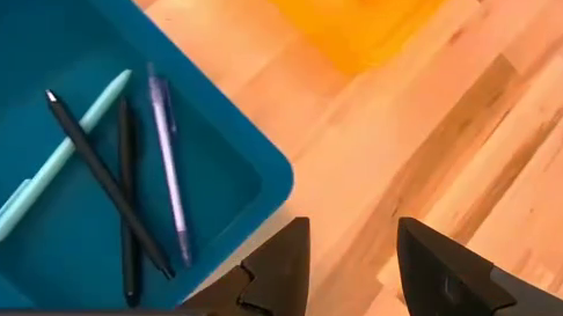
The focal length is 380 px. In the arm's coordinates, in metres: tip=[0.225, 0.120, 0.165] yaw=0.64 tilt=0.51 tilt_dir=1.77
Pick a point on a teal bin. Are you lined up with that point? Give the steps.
Teal bin: pixel (51, 30)
Spot straight below the gripper: (284, 223)
Error right in the image ≈ -0.164 m
Error up in the image ≈ 0.133 m
Image right, in the arm's axes = (cos(yaw), sin(yaw)) = (cos(0.64), sin(0.64)) = (0.802, 0.597)
Image up, in the arm's axes = (-sin(yaw), cos(yaw)) = (-0.597, 0.802)
Move = error right * image right + error up * image up = -0.164 * (0.802, 0.597) + 0.133 * (-0.597, 0.802) = (-0.211, 0.009) m
Goal = tip + move = (0.225, 0.120) + (-0.211, 0.009) = (0.014, 0.129) m
Distance to move = sqrt((-0.211)^2 + 0.009^2) = 0.211 m
Lined up (within 0.02 m)? 0.211 >= 0.02, so no
